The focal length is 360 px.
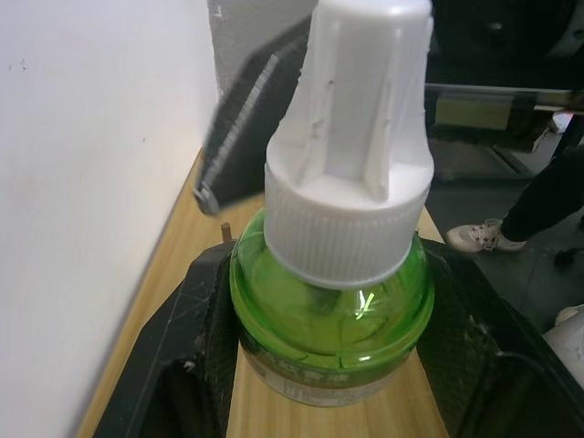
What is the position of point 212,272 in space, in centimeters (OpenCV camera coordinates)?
(-1.6, 1.1, 7.1)

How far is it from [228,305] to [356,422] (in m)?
0.198

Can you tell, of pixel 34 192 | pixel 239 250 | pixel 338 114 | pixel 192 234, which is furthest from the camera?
pixel 192 234

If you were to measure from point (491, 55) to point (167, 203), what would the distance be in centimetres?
35.5

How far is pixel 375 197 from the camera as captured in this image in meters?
0.054

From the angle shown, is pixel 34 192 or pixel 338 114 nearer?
pixel 338 114

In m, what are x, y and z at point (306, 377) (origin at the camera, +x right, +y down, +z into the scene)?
(0.003, 0.030, 0.066)

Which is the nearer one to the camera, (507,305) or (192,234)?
(507,305)

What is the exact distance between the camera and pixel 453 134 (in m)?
0.112

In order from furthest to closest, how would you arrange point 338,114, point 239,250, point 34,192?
point 34,192 → point 239,250 → point 338,114

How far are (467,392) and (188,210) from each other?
385 millimetres

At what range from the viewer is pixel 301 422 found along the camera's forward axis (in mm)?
225

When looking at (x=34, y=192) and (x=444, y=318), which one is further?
(x=34, y=192)

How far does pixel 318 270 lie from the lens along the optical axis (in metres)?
0.059

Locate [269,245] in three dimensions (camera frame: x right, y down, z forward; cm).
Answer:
(-0.4, 0.5, 6.4)

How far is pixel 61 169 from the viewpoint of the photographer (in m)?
0.217

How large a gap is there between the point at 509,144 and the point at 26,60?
9.19 inches

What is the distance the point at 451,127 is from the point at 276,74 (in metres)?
0.068

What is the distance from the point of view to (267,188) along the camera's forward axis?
60mm

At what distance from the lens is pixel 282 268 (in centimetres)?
6.4

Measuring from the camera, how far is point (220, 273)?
7.1 cm

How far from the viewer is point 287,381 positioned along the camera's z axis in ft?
0.228
